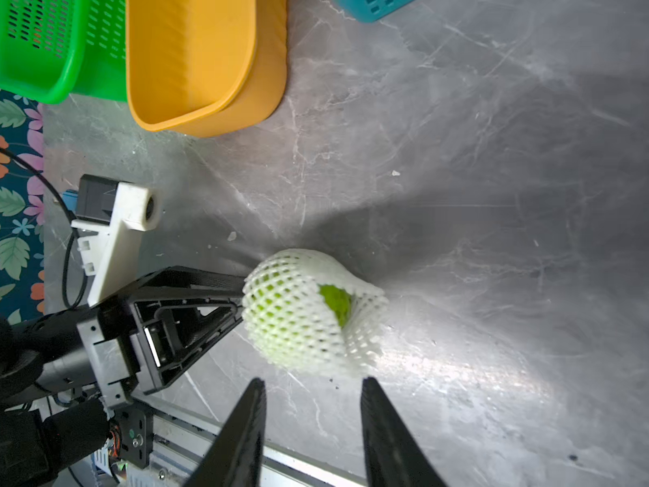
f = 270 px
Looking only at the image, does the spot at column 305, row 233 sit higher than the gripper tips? Yes.
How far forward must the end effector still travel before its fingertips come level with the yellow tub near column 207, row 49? 30.1 centimeters or so.
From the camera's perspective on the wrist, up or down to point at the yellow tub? It's up.
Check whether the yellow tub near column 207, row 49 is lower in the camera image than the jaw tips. No.
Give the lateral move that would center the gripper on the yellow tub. 11.3 centimeters left to line up with the yellow tub.
